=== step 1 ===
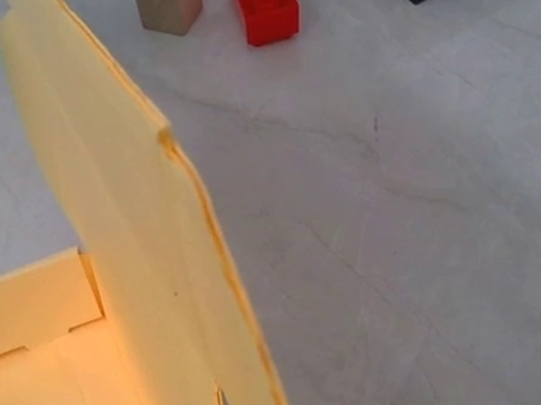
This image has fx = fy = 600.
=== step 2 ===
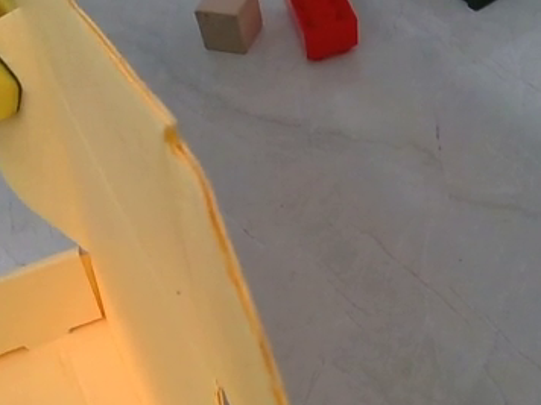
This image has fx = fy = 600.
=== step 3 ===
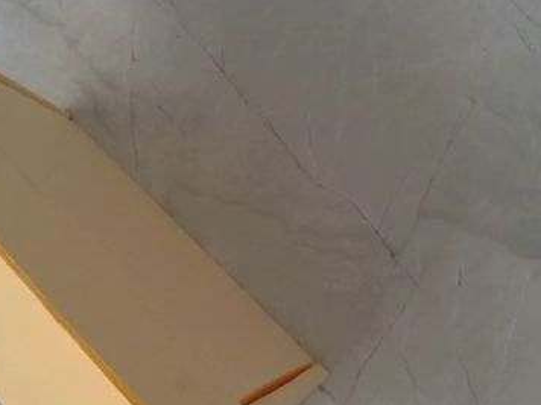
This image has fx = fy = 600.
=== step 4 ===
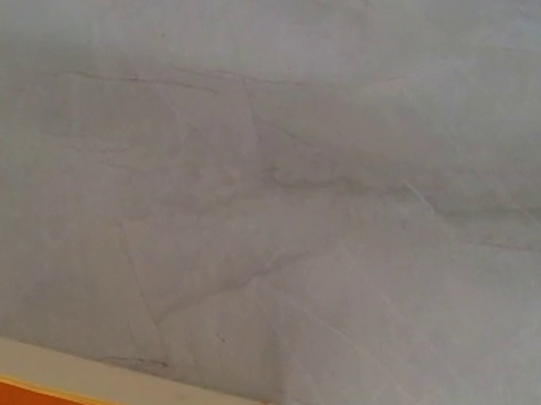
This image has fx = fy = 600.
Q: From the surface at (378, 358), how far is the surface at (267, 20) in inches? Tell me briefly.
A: Roughly 5.5 inches.
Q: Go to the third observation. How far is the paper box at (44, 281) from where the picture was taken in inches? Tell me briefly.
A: I'd say 4.0 inches.
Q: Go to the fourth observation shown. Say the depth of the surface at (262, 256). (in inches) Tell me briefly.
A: Maybe 8.9 inches.
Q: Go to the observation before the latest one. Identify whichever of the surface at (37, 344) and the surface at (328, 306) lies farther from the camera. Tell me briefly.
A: The surface at (328, 306) is the more distant one.
